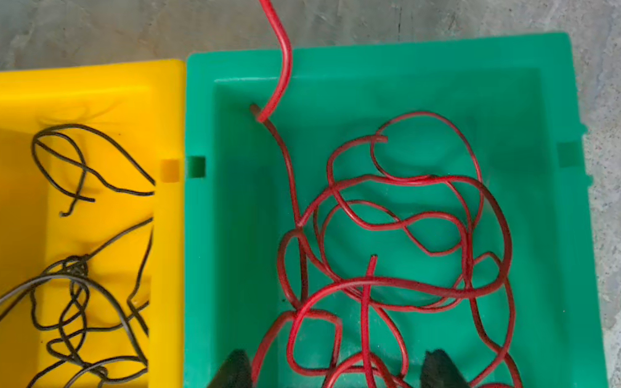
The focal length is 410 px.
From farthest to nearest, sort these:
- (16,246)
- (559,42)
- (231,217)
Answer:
(16,246)
(231,217)
(559,42)

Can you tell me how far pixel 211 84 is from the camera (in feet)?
0.433

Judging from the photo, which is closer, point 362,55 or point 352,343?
point 362,55

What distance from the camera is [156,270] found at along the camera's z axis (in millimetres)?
137

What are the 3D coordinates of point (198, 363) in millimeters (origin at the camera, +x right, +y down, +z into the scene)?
(-33, 46, 133)

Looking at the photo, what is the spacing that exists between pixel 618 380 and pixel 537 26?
6.08 inches

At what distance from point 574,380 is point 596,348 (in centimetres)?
1.0

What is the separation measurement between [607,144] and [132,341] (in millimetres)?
240

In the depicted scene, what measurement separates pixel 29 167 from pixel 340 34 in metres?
0.169

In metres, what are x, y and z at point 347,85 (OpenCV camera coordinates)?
(0.013, -0.034, 0.133)

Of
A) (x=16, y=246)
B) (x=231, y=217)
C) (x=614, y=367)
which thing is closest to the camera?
(x=231, y=217)

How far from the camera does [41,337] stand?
0.226m

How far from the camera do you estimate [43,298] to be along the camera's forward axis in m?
0.225

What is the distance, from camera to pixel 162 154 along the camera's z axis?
0.136m

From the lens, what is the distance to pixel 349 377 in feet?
0.660

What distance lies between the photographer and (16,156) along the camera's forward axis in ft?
0.691

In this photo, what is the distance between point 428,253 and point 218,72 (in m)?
0.122

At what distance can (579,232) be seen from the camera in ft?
0.382

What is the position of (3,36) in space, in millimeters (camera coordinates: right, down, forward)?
(-173, -84, 235)

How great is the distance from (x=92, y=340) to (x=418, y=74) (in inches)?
7.80

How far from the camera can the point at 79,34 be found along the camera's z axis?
22.8 cm

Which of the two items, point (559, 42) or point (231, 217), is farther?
point (231, 217)

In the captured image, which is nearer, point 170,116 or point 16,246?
point 170,116
